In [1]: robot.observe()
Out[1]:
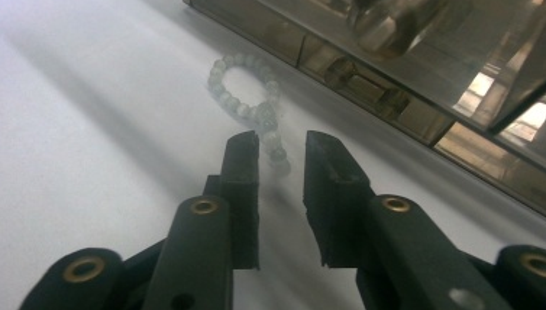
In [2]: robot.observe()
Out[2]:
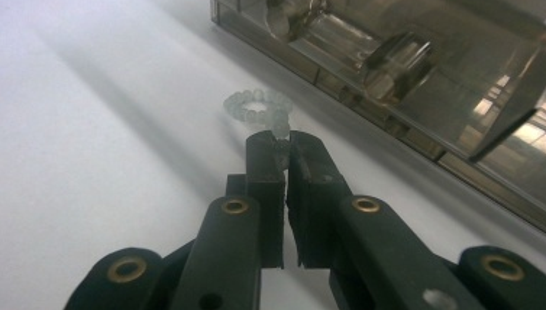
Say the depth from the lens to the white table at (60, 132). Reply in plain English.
It's 14.0 cm away.
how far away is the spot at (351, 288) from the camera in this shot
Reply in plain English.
It's 7.0 cm away.
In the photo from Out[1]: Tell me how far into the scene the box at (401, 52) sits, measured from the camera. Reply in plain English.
About 4.7 cm from the camera.
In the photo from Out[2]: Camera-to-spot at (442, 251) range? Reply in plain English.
Estimated at 13.4 cm.
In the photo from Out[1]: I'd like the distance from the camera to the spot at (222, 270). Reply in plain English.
Close to 5.4 cm.
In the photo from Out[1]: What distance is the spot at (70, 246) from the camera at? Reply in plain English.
9.9 cm from the camera.
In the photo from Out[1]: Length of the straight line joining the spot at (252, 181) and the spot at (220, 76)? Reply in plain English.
Roughly 8.8 cm in a straight line.
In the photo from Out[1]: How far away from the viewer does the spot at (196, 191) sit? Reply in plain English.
Approximately 11.7 cm.
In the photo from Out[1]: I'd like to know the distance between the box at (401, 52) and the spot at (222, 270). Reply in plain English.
Around 4.5 cm.
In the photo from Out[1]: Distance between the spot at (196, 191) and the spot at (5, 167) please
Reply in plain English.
Roughly 7.1 cm.
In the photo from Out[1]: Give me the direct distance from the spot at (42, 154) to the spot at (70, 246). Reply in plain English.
About 4.1 cm.
